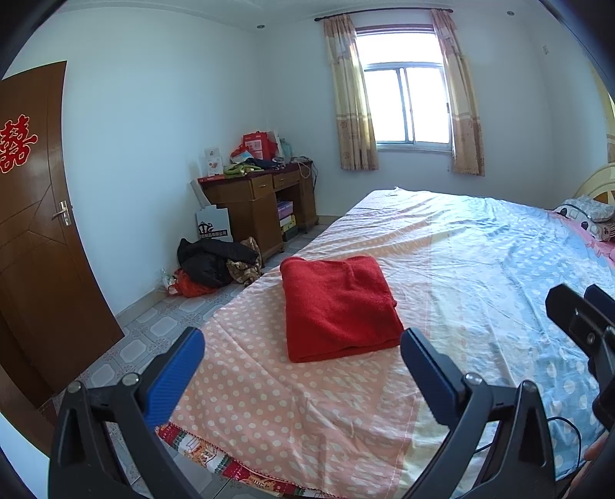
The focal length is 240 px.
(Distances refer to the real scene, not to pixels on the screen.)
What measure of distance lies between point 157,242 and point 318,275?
154.9 centimetres

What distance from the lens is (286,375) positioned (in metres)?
0.295

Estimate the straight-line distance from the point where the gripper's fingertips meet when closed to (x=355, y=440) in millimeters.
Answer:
207

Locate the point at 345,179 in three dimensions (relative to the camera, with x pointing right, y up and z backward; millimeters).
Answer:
(471, 843, -2312)

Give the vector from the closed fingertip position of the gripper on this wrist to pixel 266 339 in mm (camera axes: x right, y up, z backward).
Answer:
(-52, -89, -224)

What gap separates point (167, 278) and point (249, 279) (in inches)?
24.82

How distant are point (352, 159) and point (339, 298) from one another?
2075 mm

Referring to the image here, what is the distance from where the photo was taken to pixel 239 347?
1.112 ft

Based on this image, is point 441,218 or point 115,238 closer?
point 441,218

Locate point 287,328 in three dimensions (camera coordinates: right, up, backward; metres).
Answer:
(-0.019, -0.101, -0.343)

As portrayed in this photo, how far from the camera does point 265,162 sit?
1749 millimetres

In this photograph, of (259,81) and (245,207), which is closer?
(245,207)

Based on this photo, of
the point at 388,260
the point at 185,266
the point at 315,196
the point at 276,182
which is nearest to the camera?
the point at 388,260

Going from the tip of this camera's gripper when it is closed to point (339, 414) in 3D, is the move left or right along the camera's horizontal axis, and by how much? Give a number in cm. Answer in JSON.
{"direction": "right", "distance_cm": 4.9}

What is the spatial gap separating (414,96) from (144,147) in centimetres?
238.9

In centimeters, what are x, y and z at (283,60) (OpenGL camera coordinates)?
(-18.7, 228.9, -195.6)

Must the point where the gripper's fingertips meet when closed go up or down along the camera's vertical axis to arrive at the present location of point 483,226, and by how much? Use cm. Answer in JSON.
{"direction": "up", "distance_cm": 16.8}

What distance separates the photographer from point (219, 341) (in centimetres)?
35.3

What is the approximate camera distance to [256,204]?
1.709m

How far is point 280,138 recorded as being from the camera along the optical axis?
2383mm

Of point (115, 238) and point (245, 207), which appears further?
point (245, 207)

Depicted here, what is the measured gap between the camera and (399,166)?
6.581 ft

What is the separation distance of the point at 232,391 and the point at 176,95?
209.3 centimetres

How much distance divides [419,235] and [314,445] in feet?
2.173

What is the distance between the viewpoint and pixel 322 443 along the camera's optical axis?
215 mm

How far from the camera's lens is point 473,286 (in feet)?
1.358

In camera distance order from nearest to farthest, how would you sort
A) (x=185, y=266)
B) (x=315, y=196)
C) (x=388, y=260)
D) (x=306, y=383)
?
1. (x=306, y=383)
2. (x=388, y=260)
3. (x=185, y=266)
4. (x=315, y=196)
